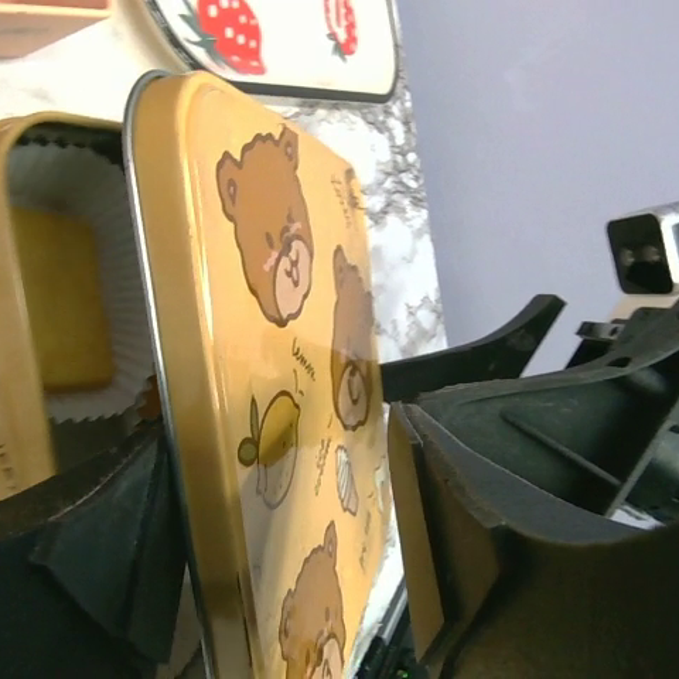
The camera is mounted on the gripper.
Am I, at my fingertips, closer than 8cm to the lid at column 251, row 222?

Yes.

